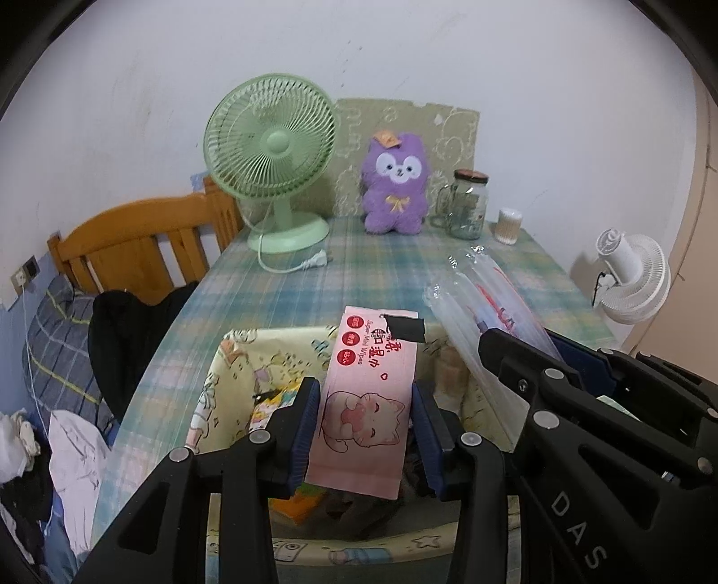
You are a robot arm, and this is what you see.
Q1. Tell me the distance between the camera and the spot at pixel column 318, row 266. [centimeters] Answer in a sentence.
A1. In this image, the depth of the spot at pixel column 318, row 266 is roughly 45.3 centimetres.

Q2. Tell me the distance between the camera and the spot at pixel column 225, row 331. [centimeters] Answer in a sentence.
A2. In this image, the depth of the spot at pixel column 225, row 331 is roughly 33.6 centimetres.

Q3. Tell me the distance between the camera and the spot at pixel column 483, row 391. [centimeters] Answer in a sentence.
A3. In this image, the depth of the spot at pixel column 483, row 391 is roughly 12.6 centimetres.

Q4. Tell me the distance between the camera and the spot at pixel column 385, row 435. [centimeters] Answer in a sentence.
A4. In this image, the depth of the spot at pixel column 385, row 435 is roughly 10.7 centimetres.

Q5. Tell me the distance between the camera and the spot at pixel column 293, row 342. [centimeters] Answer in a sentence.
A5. In this image, the depth of the spot at pixel column 293, row 342 is roughly 19.9 centimetres.

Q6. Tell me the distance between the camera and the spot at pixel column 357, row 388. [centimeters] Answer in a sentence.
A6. In this image, the depth of the spot at pixel column 357, row 388 is roughly 11.9 centimetres.

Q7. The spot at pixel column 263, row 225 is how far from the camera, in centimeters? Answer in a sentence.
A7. The spot at pixel column 263, row 225 has a depth from the camera of 54.3 centimetres.

